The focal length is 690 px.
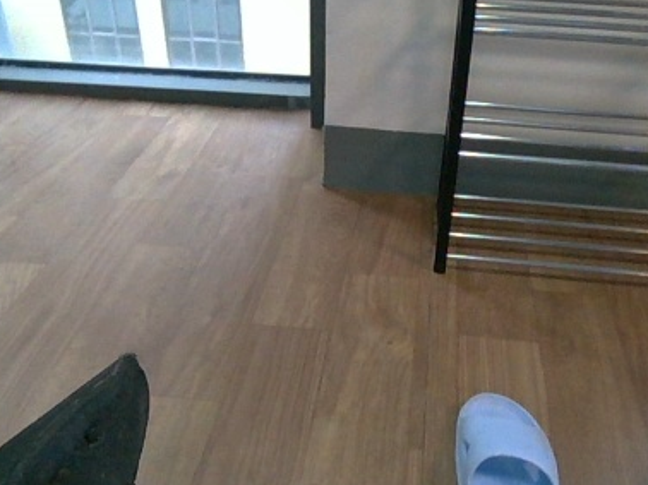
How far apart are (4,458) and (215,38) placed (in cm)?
197.0

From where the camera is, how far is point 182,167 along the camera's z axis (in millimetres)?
1255

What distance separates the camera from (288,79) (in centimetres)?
158.7

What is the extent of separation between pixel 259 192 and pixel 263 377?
0.443 metres

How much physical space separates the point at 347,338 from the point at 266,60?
1223mm

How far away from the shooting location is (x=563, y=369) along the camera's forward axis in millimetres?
787

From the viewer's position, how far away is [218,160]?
128.0 cm

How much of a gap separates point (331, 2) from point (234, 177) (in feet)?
1.165

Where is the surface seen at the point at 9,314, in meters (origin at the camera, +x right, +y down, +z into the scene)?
(-0.407, 0.093, 0.906)

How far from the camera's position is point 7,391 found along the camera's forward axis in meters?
0.788

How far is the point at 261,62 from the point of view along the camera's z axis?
1.889m

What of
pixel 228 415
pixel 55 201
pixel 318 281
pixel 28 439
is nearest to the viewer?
pixel 28 439

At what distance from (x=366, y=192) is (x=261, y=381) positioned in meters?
0.452

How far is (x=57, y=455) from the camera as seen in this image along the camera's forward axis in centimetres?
7.9

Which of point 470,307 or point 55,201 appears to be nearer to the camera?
point 470,307

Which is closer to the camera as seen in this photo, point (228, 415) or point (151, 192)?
point (228, 415)

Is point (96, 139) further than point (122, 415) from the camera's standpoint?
Yes

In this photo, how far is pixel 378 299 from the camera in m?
0.907

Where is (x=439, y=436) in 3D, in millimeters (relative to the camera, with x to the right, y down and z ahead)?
(123, 204, 719)

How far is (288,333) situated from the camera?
0.856 meters

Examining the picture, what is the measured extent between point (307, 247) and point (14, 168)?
0.616 metres

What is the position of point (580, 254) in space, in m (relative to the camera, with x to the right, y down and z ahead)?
(0.372, 0.017, 0.976)

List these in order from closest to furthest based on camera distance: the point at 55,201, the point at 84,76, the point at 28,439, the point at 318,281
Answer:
the point at 28,439 → the point at 318,281 → the point at 55,201 → the point at 84,76
